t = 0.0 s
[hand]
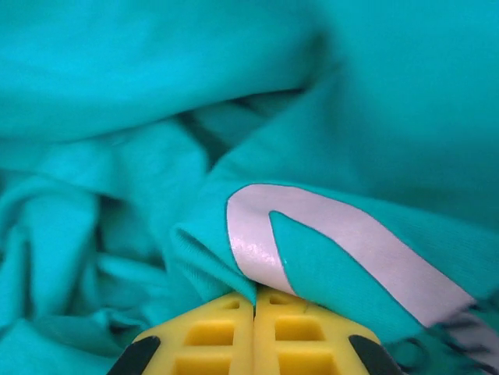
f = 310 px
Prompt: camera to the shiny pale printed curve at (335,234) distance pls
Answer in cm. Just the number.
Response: 7.2

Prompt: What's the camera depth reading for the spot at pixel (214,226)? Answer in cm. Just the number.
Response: 7.8

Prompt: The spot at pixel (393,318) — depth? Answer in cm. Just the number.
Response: 6.7

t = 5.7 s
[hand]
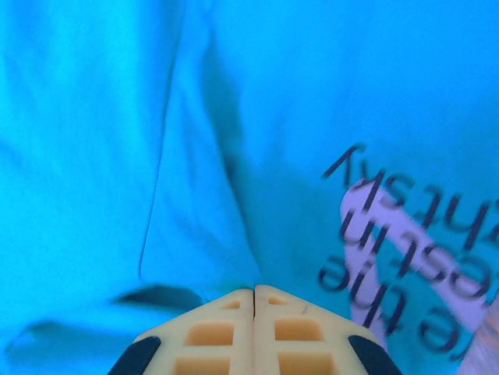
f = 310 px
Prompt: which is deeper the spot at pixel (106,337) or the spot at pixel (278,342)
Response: spot at pixel (106,337)

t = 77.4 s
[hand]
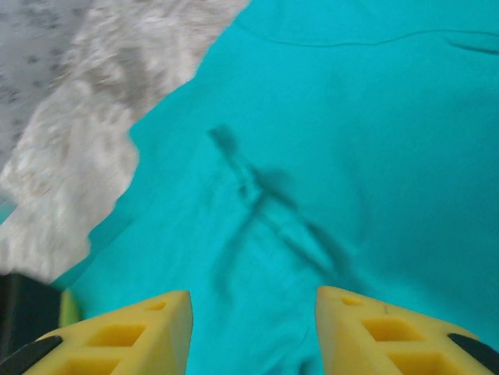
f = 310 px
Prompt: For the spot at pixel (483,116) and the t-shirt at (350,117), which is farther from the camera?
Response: t-shirt at (350,117)

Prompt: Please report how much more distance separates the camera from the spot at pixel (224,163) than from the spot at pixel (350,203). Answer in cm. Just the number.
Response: 4.8

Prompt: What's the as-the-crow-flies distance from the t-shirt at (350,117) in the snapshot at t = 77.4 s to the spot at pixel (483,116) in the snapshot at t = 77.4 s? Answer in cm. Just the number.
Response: 6.2

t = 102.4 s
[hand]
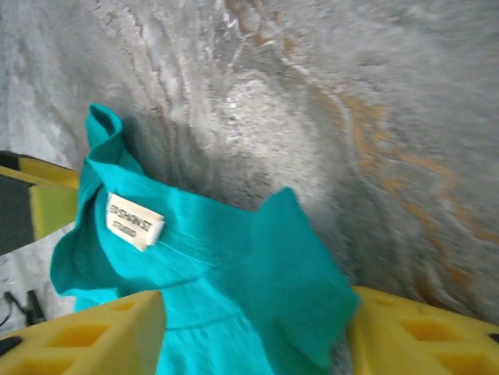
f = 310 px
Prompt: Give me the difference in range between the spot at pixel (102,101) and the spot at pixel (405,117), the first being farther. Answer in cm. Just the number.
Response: 14.6

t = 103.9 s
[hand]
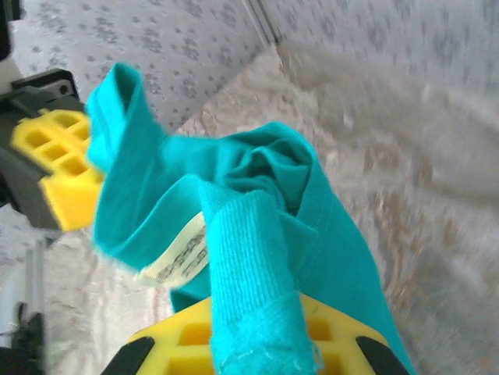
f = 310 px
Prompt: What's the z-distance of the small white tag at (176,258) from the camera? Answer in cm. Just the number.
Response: 10.8

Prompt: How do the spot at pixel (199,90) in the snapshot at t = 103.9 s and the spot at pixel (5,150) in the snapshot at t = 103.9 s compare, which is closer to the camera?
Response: spot at pixel (5,150) in the snapshot at t = 103.9 s

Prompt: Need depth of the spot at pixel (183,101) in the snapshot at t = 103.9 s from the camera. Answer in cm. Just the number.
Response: 71.9

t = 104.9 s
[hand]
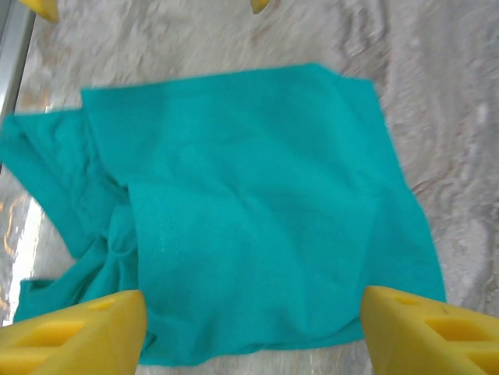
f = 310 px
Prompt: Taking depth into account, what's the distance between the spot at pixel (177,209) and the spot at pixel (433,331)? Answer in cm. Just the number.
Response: 11.0

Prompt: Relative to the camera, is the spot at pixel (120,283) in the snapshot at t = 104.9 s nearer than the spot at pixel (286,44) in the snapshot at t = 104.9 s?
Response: yep

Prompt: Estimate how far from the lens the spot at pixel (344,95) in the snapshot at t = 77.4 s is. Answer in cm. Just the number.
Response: 17.8

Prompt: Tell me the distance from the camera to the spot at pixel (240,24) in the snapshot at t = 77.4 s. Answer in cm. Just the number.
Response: 23.7

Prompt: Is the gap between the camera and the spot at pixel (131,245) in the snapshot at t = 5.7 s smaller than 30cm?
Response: yep

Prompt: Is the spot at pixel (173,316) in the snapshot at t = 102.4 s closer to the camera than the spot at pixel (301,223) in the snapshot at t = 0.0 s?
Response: nope

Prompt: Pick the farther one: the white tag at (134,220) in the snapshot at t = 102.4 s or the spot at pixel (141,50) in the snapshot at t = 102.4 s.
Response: spot at pixel (141,50) in the snapshot at t = 102.4 s

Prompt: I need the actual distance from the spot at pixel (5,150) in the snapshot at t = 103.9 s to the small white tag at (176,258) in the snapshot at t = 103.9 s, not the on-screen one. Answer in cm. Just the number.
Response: 9.9

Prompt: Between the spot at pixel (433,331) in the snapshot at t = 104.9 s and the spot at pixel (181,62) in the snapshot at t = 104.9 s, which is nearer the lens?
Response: spot at pixel (433,331) in the snapshot at t = 104.9 s

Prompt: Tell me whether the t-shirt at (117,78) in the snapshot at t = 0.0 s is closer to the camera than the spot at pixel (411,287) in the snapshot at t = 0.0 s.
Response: nope

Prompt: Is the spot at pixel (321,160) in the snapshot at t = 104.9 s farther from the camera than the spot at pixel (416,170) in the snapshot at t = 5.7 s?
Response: yep

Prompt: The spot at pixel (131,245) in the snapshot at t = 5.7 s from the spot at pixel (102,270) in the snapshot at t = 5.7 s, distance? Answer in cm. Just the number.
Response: 1.6

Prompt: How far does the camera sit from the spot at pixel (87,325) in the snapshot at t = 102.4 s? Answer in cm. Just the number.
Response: 7.1

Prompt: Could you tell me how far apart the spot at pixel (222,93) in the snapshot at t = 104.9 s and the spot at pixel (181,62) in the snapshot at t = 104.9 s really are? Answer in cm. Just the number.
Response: 4.3

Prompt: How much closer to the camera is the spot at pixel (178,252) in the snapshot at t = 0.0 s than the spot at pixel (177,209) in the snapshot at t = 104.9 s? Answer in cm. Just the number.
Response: 6.2

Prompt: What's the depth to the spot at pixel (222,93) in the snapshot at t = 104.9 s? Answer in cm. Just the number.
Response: 23.8

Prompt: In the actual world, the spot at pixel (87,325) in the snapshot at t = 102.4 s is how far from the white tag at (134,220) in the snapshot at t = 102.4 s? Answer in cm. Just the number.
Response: 6.2

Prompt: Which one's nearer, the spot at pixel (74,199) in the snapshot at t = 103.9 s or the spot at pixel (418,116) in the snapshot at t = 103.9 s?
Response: spot at pixel (74,199) in the snapshot at t = 103.9 s

